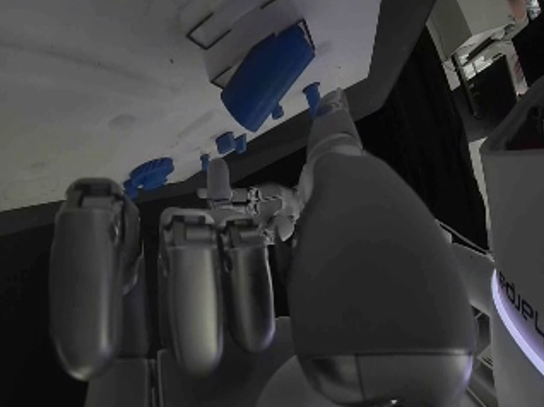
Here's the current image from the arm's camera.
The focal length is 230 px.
Input: I'd like to know the width of the blue cylinder near [272, 67]. Give it in cm.
Output: 3.0 centimetres
